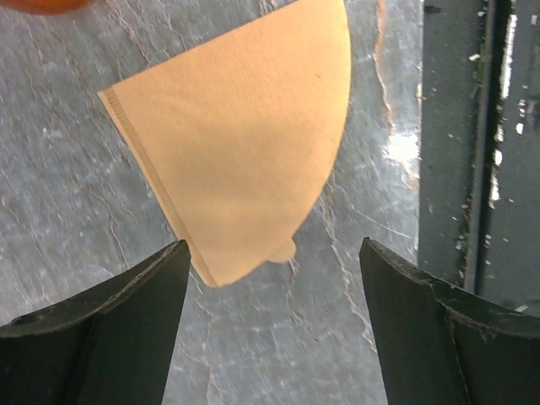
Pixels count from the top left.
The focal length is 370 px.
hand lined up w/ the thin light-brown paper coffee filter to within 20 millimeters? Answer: No.
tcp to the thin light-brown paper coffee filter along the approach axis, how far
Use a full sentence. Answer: The along-axis distance from the fingertips to the thin light-brown paper coffee filter works out to 58 millimeters.
